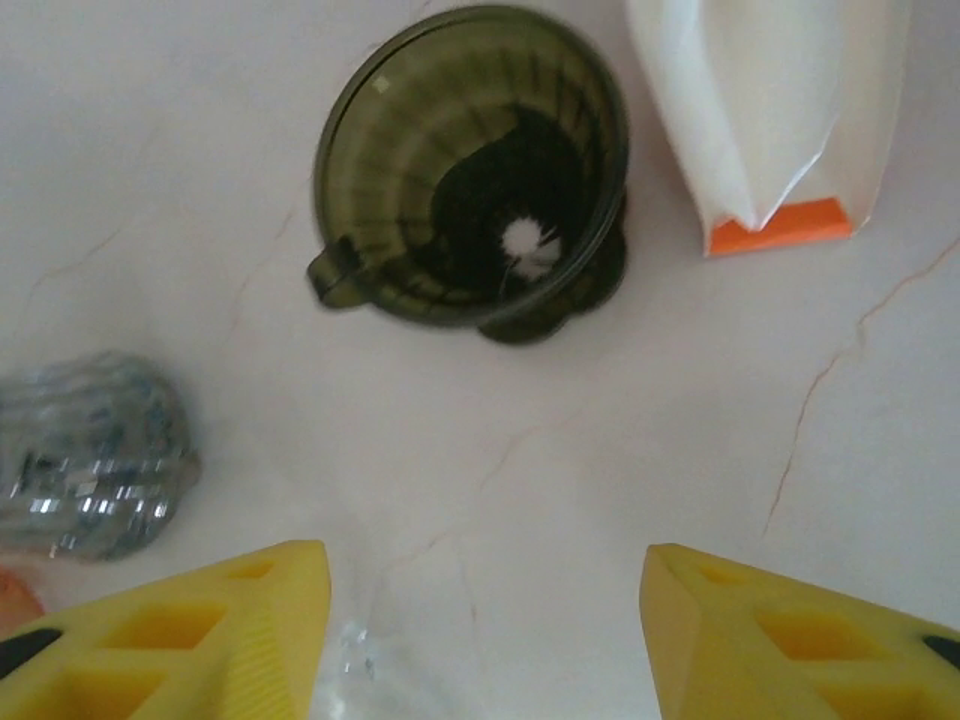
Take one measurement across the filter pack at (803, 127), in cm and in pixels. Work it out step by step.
Physical size ~ 7.1 cm
Edge pixels: (663, 127), (894, 127)
Size in the image = 894 - 663 = 231 px
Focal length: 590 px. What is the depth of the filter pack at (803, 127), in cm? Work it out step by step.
Distance from the camera = focal length * physical size / size in the image = 590 * 7.1 / 231 = 18.1 cm
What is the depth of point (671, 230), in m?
0.241
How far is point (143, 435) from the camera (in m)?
0.271
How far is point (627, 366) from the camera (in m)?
0.242
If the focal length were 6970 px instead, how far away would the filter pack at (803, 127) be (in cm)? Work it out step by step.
Distance from the camera = focal length * physical size / size in the image = 6970 * 7.1 / 231 = 214.2 cm
